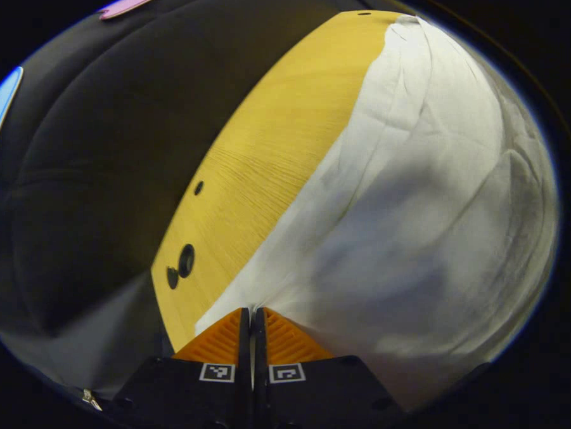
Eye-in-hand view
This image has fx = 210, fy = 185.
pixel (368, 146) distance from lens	135 millimetres
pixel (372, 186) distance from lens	127 millimetres
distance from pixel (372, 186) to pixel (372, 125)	59 millimetres
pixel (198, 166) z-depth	324 millimetres
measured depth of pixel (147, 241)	323 millimetres
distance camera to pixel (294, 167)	174 millimetres
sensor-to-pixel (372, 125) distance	137 millimetres
